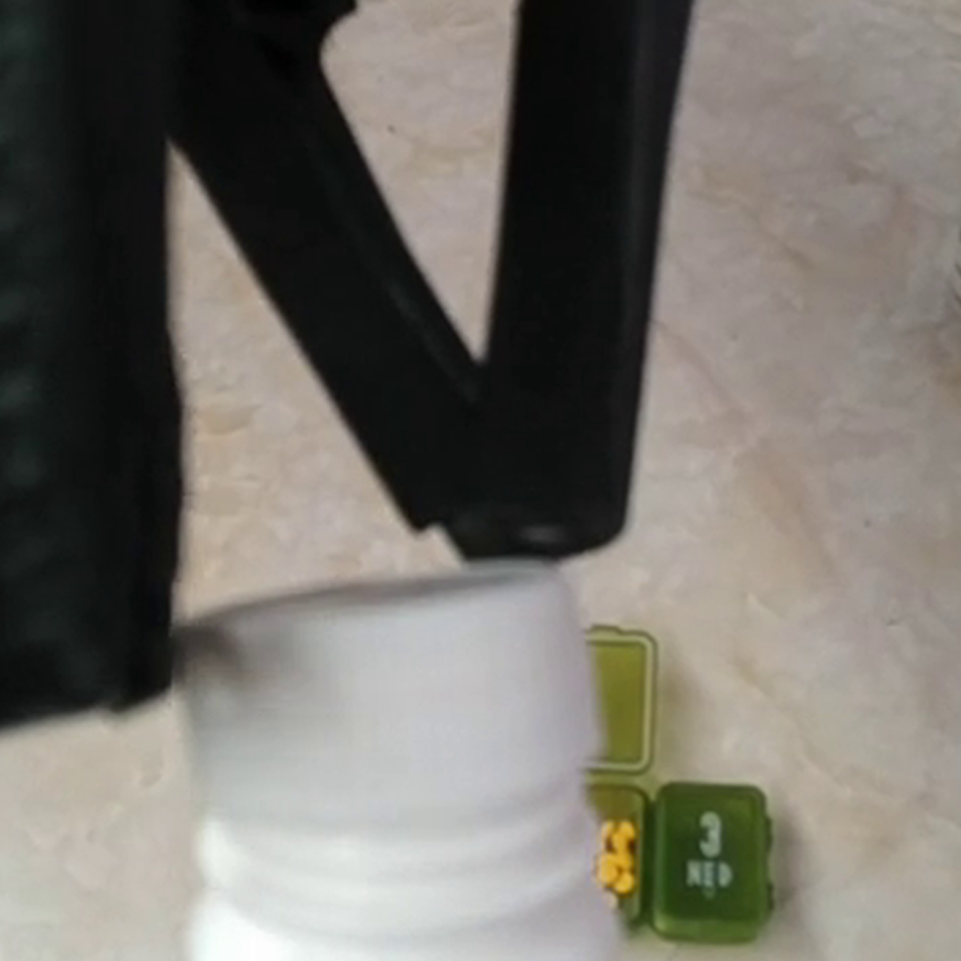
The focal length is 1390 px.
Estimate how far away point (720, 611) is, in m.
0.408
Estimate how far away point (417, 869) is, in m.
0.074
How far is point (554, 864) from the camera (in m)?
0.078
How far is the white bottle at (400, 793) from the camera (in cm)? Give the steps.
True size ≈ 2.2 cm
Edges: (207, 798), (583, 790)
Size in the image = √((583 - 207)² + (798 - 790)²) = 376 px
Distance from the camera = focal length × true size / size in the image = 1390 × 2.2 / 376 = 8.1 cm
